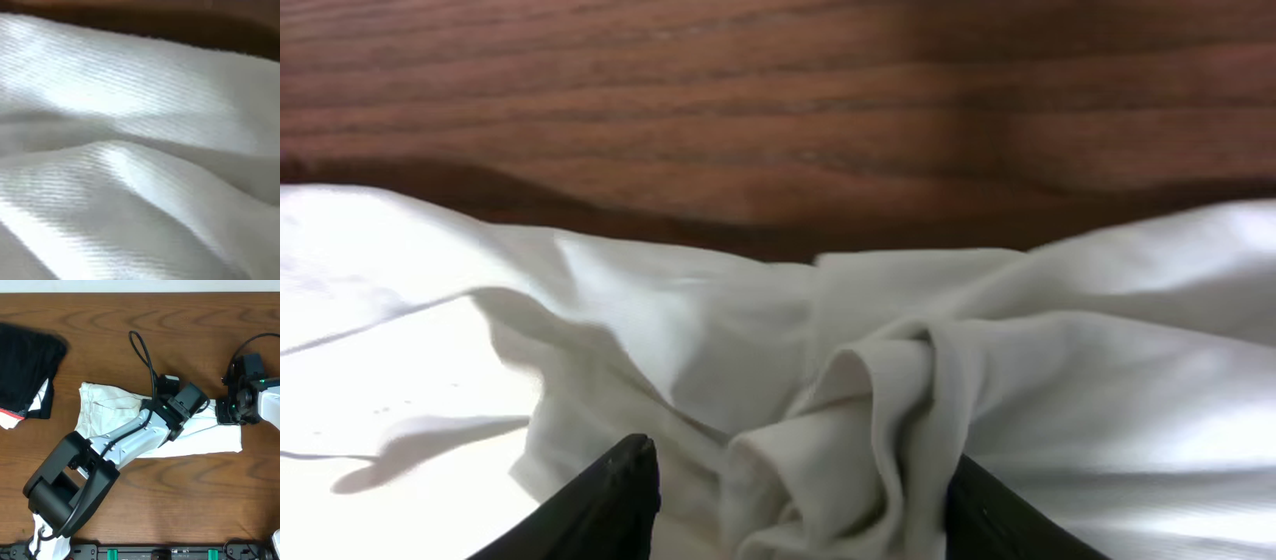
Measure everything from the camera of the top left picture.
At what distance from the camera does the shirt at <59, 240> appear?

Approx. 9.9 cm

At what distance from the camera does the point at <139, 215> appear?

Approx. 9.5 cm

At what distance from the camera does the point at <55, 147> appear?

Approx. 10.3 cm

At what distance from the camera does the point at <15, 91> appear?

Approx. 10.5 cm

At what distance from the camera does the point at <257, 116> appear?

Approx. 8.8 cm

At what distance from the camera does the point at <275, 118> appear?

Approx. 8.7 cm

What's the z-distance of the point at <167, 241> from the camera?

Approx. 9.3 cm

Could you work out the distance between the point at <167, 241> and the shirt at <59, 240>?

Approx. 1.8 cm

